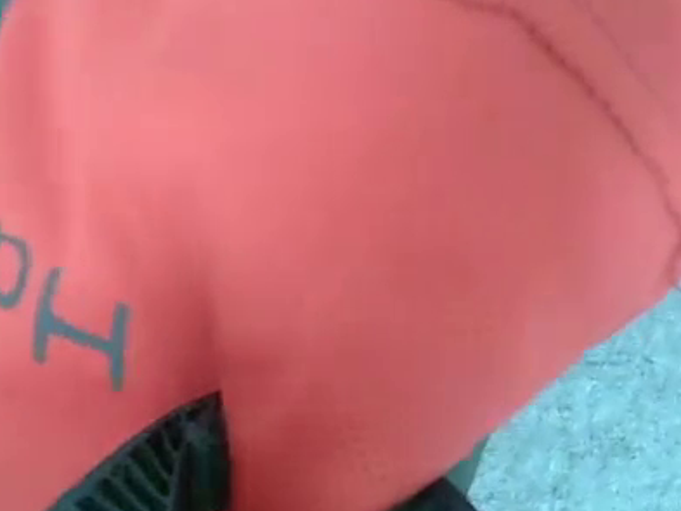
Given the point at (111, 504) and the point at (498, 463), the farther one from the lens is the point at (498, 463).
From the viewpoint of this photo, the point at (177, 472) is 109 mm away.
The point at (673, 433) is at a depth of 302 mm.
Between the point at (645, 451) and the point at (278, 451), the one more in the foreground is the point at (278, 451).
Relative to the camera, the point at (577, 388) sits at a depth of 288 mm.
The 3D distance between the point at (278, 451) and the point at (498, 463) comes to 181 mm.
Going straight from the point at (673, 433) to the point at (111, 504) covers 259 mm.
A straight line from the point at (645, 451) to the point at (177, 472) would be 240 mm long.
